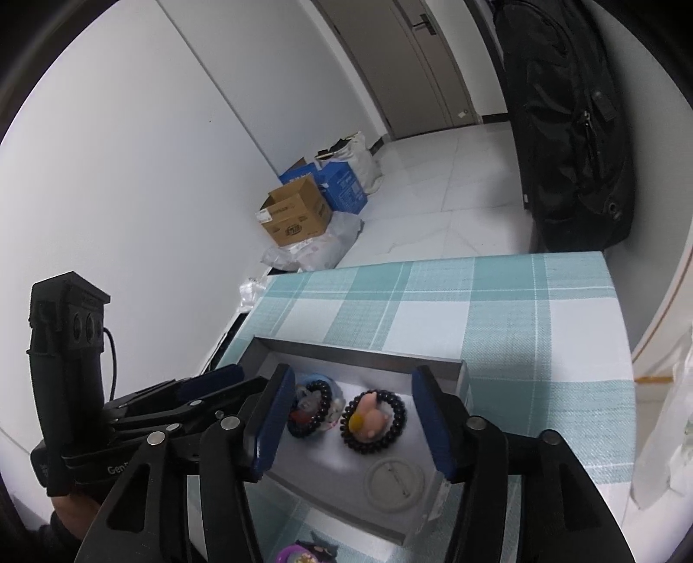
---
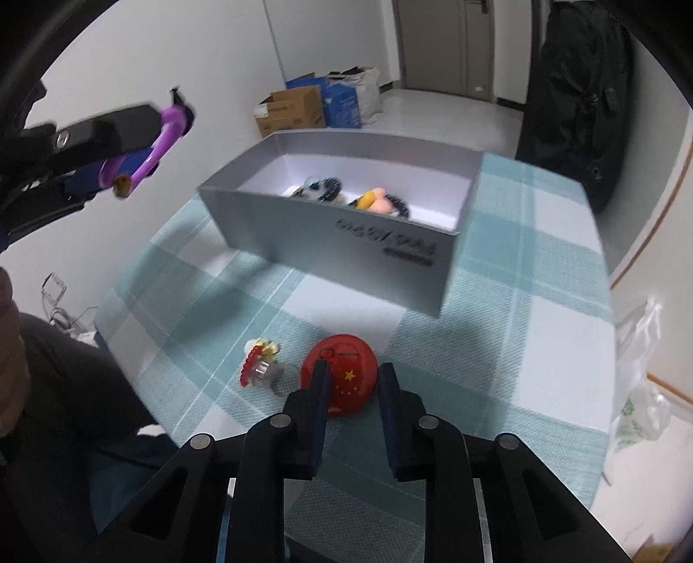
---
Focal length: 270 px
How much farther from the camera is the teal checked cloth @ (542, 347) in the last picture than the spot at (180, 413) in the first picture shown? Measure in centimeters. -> 2 cm
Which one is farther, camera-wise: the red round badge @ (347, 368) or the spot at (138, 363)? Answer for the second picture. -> the spot at (138, 363)
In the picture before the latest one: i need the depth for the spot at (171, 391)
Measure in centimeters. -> 16 cm
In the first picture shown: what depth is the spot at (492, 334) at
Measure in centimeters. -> 19 cm
